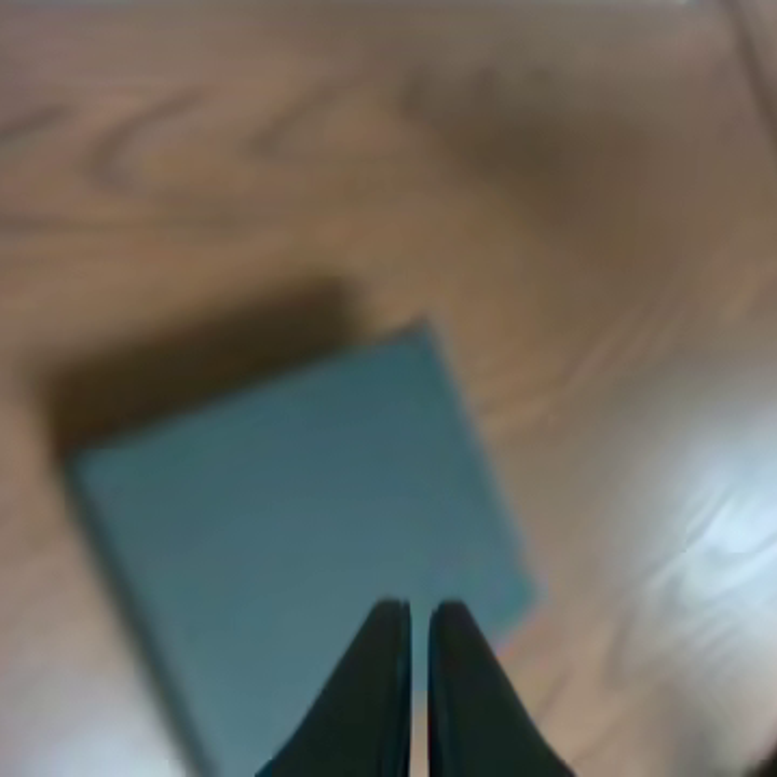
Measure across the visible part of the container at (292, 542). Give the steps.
Physical size ≈ 20.4 cm
Edges: (131, 627), (491, 476)
Apparent size = sqrt((491 - 131)^2 + (627 - 476)^2) = 390 px
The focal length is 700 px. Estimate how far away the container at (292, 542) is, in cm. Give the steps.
Distance = focal length * physical size / apparent size = 700 * 20.4 / 390 = 36.6 cm
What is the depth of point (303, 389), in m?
0.353
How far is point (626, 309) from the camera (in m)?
0.633
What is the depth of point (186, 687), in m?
0.300
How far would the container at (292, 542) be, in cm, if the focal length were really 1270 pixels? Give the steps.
Distance = focal length * physical size / apparent size = 1270 * 20.4 / 390 = 66.4 cm
